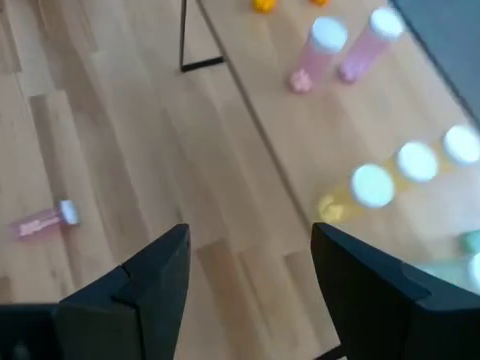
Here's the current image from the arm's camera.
Question: In normalised coordinates running from -1 at the left edge to +1 at the right edge, is the pink bottle @ column 329, row 33's horizontal coordinate positive or negative?
Answer: positive

Question: Would the centre of the photo get closer to the pink bottle @ column 329, row 33 if the pink bottle @ column 329, row 33 were nudged slightly rightward?
Answer: no

